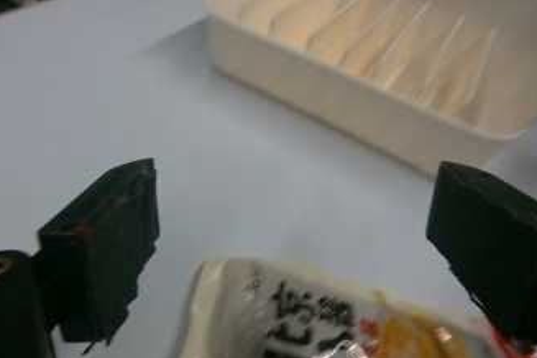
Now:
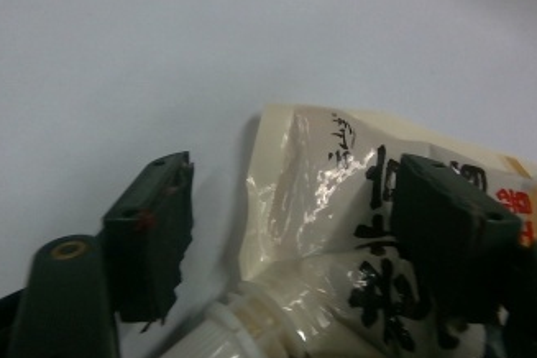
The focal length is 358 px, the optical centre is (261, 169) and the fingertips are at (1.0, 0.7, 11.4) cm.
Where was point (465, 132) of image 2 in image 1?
[347, 271]
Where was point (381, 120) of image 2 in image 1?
[285, 263]
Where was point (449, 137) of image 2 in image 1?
[335, 275]
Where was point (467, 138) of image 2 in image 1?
[348, 276]
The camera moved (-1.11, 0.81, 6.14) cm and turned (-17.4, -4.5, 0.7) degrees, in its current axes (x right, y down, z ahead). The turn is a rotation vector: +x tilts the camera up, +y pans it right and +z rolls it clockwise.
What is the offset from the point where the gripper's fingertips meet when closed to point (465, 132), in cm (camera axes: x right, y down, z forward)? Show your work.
Match in image 1: (347, 271)
Lens distortion: small
Corrected for the turn = (347, 271) rotated by (17.4, 4.5, -0.7) degrees = (374, 159)
Disparity in x = 374 − 465 = -91 px
Pixels from centre = 374 − 261 = 113 px
Depth = (focal length × move right − pixels from centre × move ahead) ÷ disparity = (358 × (-1.11) − 113 × 6.14) ÷ (-91) = (-397.38 − 693.82) ÷ (-91) = -1091.2 ÷ (-91) = 12.0 cm
Right of the camera = (x − centre x) × depth ÷ focal length = (465 − 261) × 12.0 ÷ 358 = 6.8 cm
Down from the camera = (y − centre y) × depth ÷ focal length = (132 − 169) × 12.0 ÷ 358 = -1.2 cm
Offset = (right, down, depth) − fingertips = (6.8, -1.2, 12.0) − (1.0, 0.7, 11.4) = (5.8, -1.9, 0.6) cm
Is that point where the fingertips would close? no
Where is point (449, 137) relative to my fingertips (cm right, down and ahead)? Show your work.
Match in image 1: (335, 275)
Lens distortion: small
Corrected for the turn = (335, 275) rotated by (17.4, 4.5, -0.7) degrees = (362, 163)
Disparity in x = 362 − 449 = -87 px
Pixels from centre = 362 − 261 = 101 px
Depth = (focal length × move right − pixels from centre × move ahead) ÷ disparity = (358 × (-1.11) − 101 × 6.14) ÷ (-87) = (-397.38 − 620.14) ÷ (-87) = -1017.52 ÷ (-87) = 11.7 cm
Right of the camera = (x − centre x) × depth ÷ focal length = (449 − 261) × 11.7 ÷ 358 = 6.1 cm
Down from the camera = (y − centre y) × depth ÷ focal length = (137 − 169) × 11.7 ÷ 358 = -1.0 cm
Offset = (right, down, depth) − fingertips = (6.1, -1.0, 11.7) − (1.0, 0.7, 11.4) = (5.1, -1.7, 0.3) cm
Is that point where the fingertips would close? no
